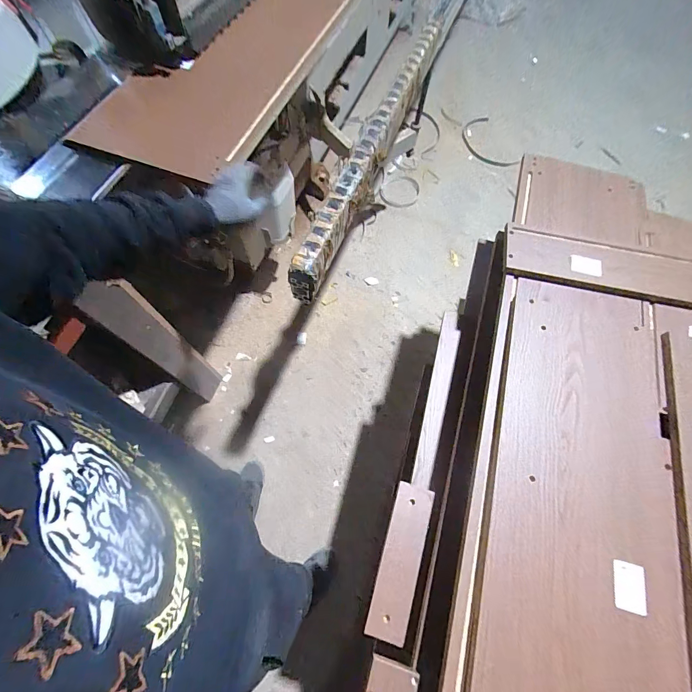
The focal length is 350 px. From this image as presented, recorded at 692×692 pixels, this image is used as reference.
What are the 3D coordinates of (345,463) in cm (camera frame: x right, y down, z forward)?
(-0.3, 48.3, 144.0)

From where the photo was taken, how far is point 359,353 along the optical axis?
1.64m

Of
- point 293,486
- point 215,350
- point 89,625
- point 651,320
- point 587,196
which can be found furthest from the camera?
point 215,350

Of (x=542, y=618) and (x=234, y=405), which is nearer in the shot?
(x=542, y=618)

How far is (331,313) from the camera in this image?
66.40 inches

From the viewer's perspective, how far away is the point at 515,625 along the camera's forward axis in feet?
1.61

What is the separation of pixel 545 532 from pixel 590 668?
0.16 metres

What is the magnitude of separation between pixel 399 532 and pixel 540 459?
297 millimetres

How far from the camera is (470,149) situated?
6.693 ft

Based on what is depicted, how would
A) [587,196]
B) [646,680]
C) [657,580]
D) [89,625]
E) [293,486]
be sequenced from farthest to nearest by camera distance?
1. [293,486]
2. [587,196]
3. [657,580]
4. [646,680]
5. [89,625]

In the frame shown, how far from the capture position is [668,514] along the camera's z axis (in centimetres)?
55.3

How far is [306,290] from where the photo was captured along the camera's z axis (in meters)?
0.74

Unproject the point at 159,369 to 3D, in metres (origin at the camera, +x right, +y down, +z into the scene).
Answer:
(-0.592, 0.074, 1.110)

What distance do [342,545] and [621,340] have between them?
1.09 m

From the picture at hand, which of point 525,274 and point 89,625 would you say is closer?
point 89,625

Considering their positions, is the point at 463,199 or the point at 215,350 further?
the point at 463,199

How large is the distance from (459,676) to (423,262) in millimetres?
1620

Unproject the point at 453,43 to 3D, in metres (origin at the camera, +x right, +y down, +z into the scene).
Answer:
(0.649, -1.826, 2.113)

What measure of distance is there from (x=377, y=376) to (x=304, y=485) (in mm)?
554

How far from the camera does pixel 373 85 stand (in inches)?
78.83

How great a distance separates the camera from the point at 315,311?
1673 mm

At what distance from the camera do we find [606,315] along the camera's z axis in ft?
2.29

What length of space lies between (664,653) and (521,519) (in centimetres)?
22.1
